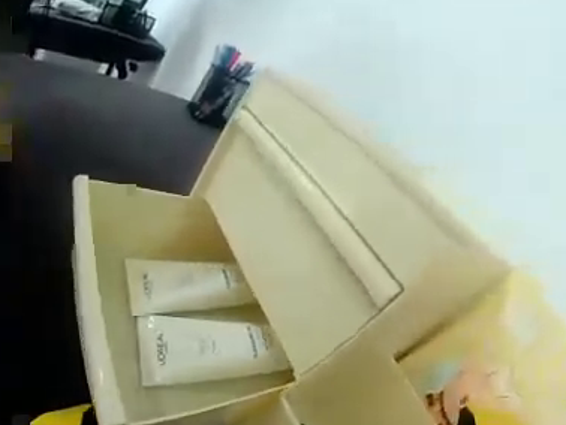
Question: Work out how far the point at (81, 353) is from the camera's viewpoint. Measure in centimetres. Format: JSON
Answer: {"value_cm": 12.4}

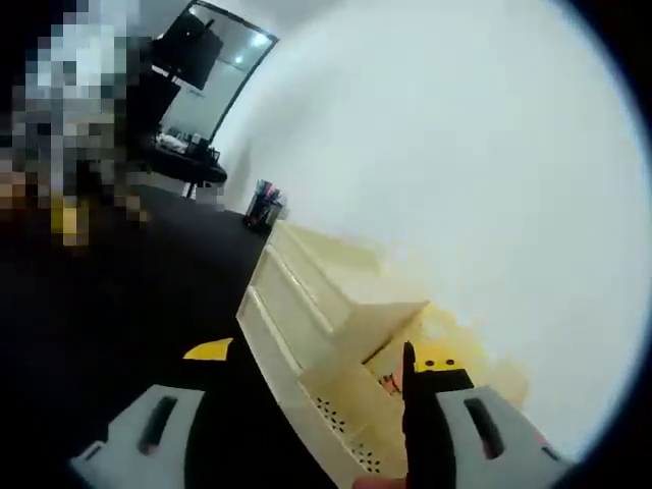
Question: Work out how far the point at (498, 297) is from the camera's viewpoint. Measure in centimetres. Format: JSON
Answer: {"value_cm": 23.8}

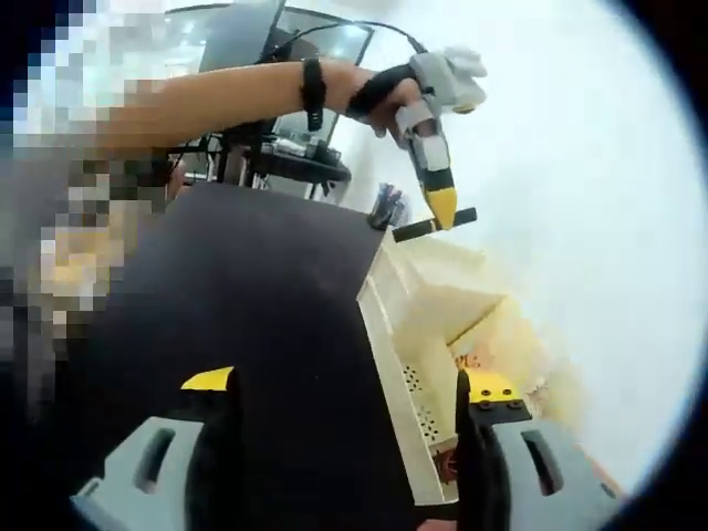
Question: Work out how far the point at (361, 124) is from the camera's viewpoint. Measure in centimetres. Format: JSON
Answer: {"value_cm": 136.4}

